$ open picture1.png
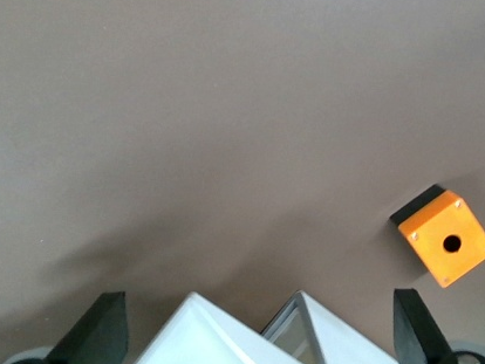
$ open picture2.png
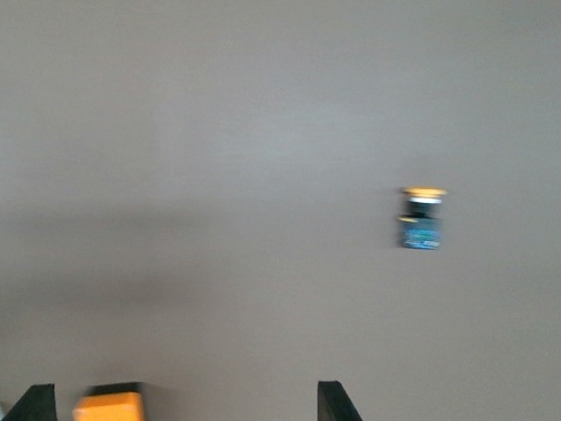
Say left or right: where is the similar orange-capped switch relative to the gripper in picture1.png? right
